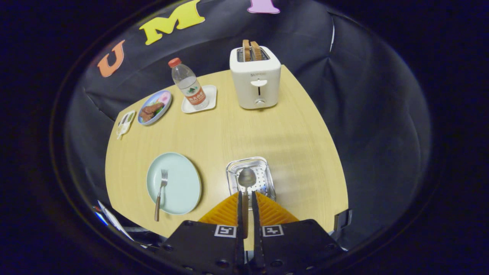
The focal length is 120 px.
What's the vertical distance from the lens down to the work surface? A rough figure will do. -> Approx. 12 inches
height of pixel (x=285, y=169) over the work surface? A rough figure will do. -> Approx. 0 inches
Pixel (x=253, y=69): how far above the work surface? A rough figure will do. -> Approx. 7 inches
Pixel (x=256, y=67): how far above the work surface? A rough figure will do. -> Approx. 7 inches
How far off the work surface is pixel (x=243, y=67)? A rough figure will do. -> Approx. 7 inches
